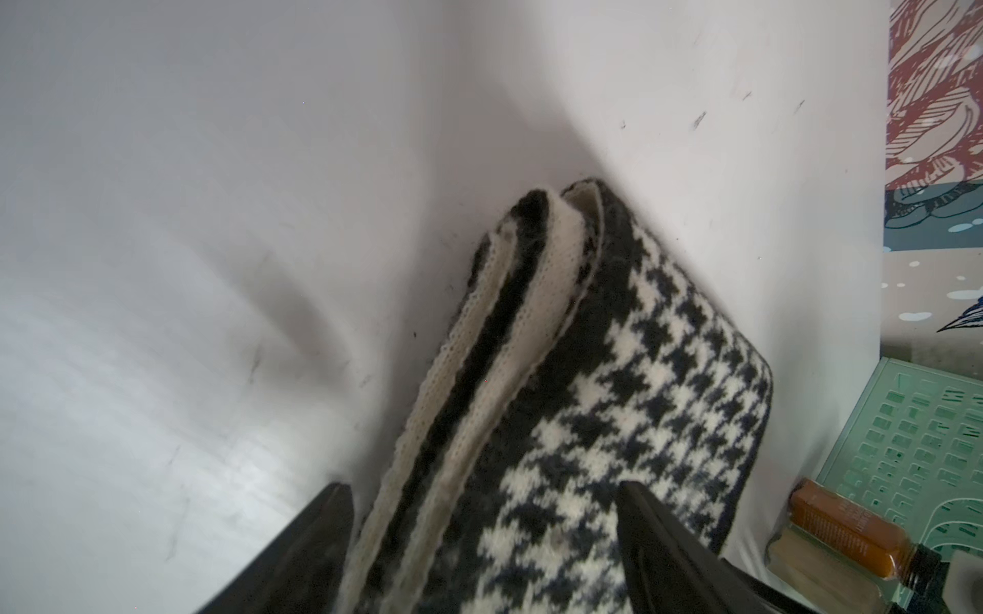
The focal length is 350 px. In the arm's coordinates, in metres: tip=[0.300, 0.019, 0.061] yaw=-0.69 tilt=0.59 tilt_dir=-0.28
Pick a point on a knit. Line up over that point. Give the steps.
Knit: pixel (592, 382)
Where the gripper would land: (474, 479)
Error right in the picture ≈ 0.042 m
Error up in the picture ≈ 0.019 m
Picture right, in the arm's axes = (cos(yaw), sin(yaw)) = (cos(-0.69), sin(-0.69)) = (0.771, -0.637)
Picture up, in the arm's axes = (-sin(yaw), cos(yaw)) = (0.637, 0.771)
Move = error right * picture right + error up * picture up = 0.042 * (0.771, -0.637) + 0.019 * (0.637, 0.771) = (0.044, -0.012) m
Target = tip + move = (0.300, 0.019) + (0.044, -0.012) = (0.344, 0.007) m
Distance to move = sqrt(0.044^2 + (-0.012)^2) = 0.046 m
Lined up already (within 0.02 m)? 0.046 >= 0.02, so no
